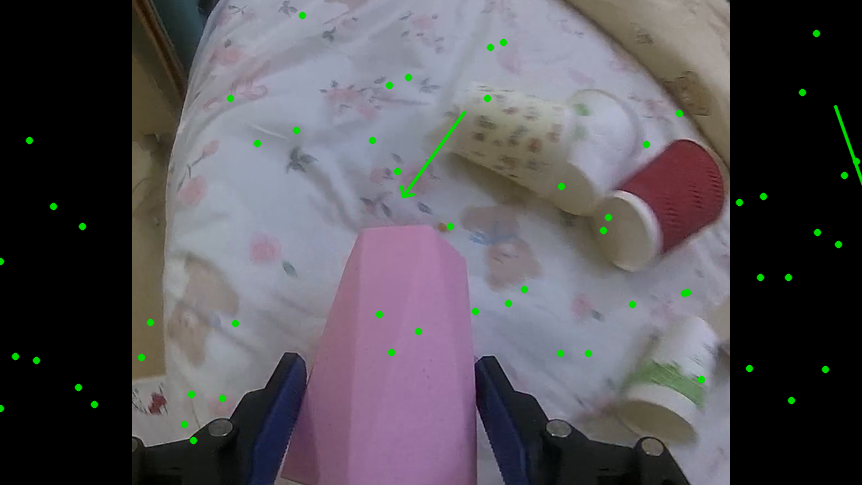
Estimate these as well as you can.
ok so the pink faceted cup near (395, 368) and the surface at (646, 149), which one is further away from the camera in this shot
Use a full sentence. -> Between the pink faceted cup near (395, 368) and the surface at (646, 149), the greater distance from the camera belongs to the surface at (646, 149).
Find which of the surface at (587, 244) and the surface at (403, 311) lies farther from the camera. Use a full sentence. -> Of the pair the surface at (587, 244) and the surface at (403, 311), the one farther out is the surface at (587, 244).
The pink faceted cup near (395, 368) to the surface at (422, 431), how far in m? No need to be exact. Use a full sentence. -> The vector from the pink faceted cup near (395, 368) to the surface at (422, 431) has a length of 0.02 m.
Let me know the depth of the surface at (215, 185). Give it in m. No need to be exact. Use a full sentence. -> Relative to the camera, the surface at (215, 185) sits at a depth of 0.18 m.
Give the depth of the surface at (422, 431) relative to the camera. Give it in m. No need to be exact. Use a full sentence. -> The surface at (422, 431) sits 0.09 m from the camera.
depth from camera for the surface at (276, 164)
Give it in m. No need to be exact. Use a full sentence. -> Seen from the camera, the surface at (276, 164) lies at a depth of 0.20 m.
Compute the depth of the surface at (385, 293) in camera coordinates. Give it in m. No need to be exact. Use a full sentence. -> The camera sees the surface at (385, 293) at a depth of 0.11 m.
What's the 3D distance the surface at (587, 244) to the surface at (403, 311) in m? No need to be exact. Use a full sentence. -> Between the surface at (587, 244) and the surface at (403, 311), the distance is 0.19 m.
